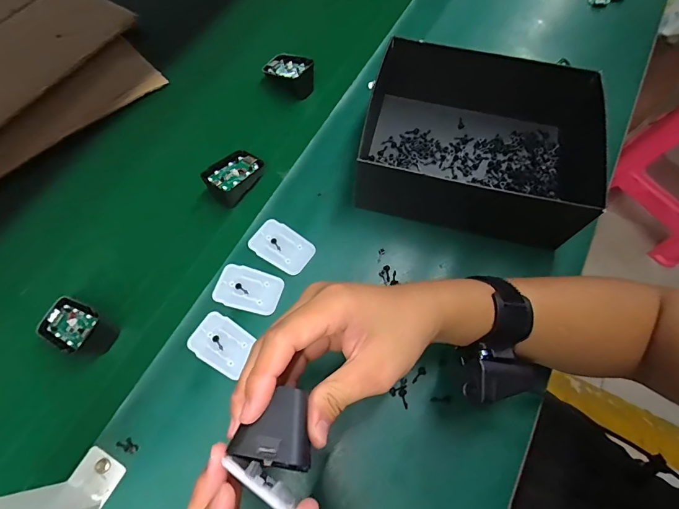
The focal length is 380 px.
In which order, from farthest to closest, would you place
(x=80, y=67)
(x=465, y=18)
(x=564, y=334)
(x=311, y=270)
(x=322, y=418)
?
(x=465, y=18) > (x=80, y=67) > (x=311, y=270) > (x=564, y=334) > (x=322, y=418)

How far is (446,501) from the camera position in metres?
0.33

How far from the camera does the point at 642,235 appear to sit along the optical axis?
1340 millimetres

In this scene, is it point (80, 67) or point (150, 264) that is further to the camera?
point (80, 67)

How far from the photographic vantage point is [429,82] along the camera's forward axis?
47.2cm

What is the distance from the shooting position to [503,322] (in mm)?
285

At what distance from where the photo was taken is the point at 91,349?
1.190ft

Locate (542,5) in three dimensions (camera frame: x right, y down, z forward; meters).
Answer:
(0.340, -0.418, 0.633)

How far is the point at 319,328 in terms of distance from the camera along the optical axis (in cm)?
21.6

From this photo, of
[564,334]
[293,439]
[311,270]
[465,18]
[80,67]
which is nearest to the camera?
[293,439]

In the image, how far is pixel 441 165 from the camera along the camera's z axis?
1.523 ft

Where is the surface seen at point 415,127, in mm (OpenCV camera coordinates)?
(96, -161, 480)

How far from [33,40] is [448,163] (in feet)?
1.99

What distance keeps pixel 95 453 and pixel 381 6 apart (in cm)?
66.6

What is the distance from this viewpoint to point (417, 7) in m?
0.59

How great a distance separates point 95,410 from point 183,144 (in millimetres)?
322

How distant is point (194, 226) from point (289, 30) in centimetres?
35.5

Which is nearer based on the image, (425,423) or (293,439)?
(293,439)

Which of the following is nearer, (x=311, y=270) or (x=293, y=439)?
(x=293, y=439)

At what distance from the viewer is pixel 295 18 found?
58.2 cm

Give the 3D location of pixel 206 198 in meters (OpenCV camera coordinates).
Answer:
(-0.160, -0.067, 0.454)

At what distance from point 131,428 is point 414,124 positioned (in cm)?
45.4

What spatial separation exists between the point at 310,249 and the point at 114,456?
0.26 m
